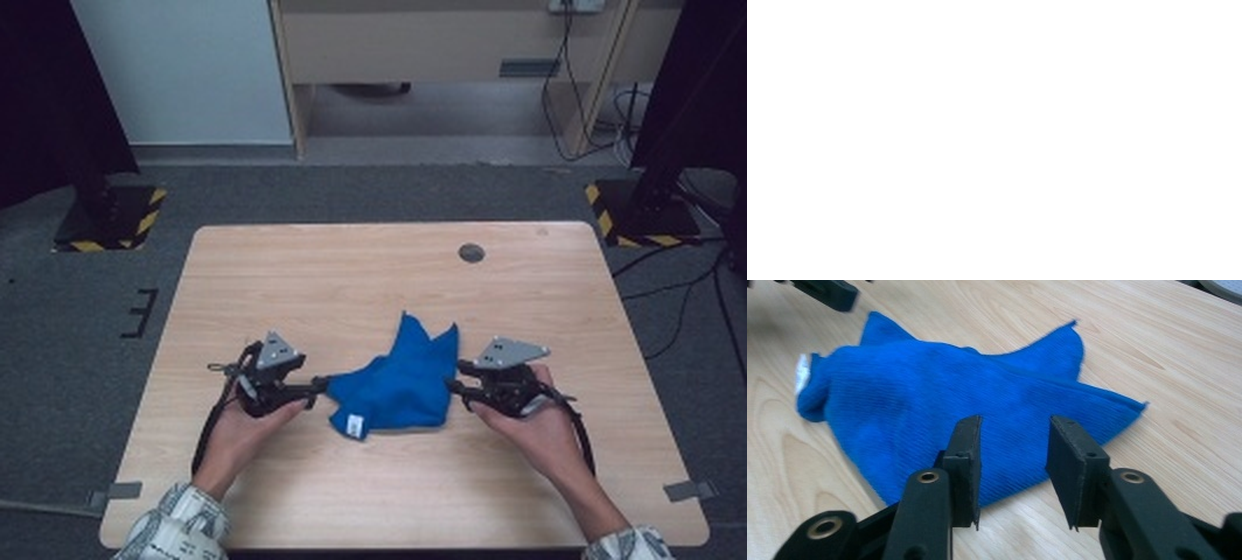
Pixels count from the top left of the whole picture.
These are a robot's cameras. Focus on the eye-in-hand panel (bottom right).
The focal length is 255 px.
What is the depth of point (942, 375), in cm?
17.3
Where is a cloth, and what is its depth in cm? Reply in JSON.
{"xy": [924, 397], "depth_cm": 16.0}
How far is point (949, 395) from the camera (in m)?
0.167
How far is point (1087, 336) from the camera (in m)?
0.259
